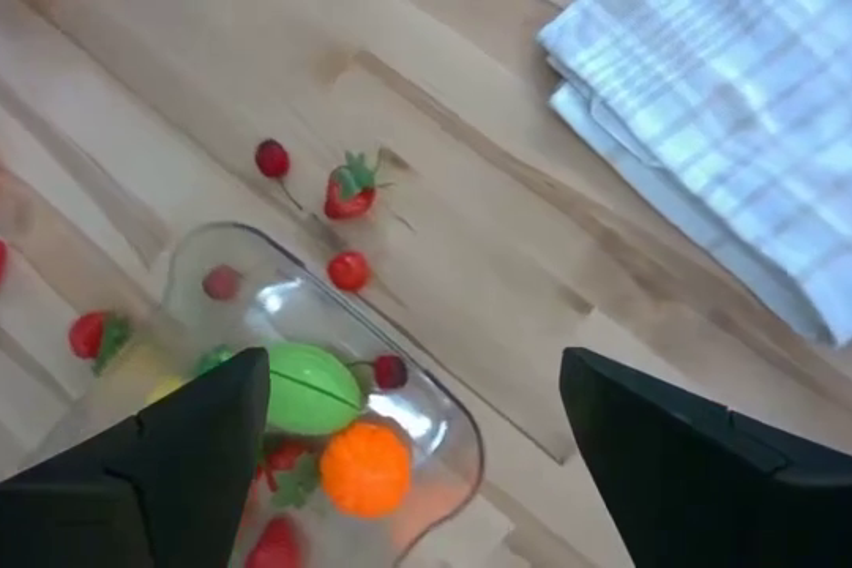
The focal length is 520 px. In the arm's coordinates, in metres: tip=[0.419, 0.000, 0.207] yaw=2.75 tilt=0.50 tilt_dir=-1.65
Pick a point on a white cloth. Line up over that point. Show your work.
White cloth: at (724, 93)
Spot straight below the gripper: (456, 350)
Gap right in the image: about 0.157 m
Gap up in the image: about 0.147 m
Image right, in the arm's axes = (cos(yaw), sin(yaw)) = (cos(2.75), sin(2.75)) = (-0.924, 0.382)
Image up, in the arm's axes = (-sin(yaw), cos(yaw)) = (-0.382, -0.924)
Move = gap right * image right + gap up * image up = 0.157 * (-0.924, 0.382) + 0.147 * (-0.382, -0.924) = (-0.201, -0.076) m
Goal = tip + move = (0.419, 0.000) + (-0.201, -0.076) = (0.218, -0.076) m
Distance to move = sqrt((-0.201)^2 + (-0.076)^2) = 0.215 m
Lined up to begin with (within 0.02 m)? 0.215 >= 0.02, so no
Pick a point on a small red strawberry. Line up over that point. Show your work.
Small red strawberry: at (283, 545)
Spot straight below the gripper: (456, 350)
Gap right in the image: about -0.101 m
Gap up in the image: about -0.112 m
Image right, in the arm's axes = (cos(yaw), sin(yaw)) = (cos(2.75), sin(2.75)) = (-0.924, 0.382)
Image up, in the arm's axes = (-sin(yaw), cos(yaw)) = (-0.382, -0.924)
Move = gap right * image right + gap up * image up = -0.101 * (-0.924, 0.382) + (-0.112) * (-0.382, -0.924) = (0.136, 0.065) m
Goal = tip + move = (0.419, 0.000) + (0.136, 0.065) = (0.555, 0.065) m
Distance to move = sqrt(0.136^2 + 0.065^2) = 0.151 m
Lined up to begin with (within 0.02 m)? 0.151 >= 0.02, so no
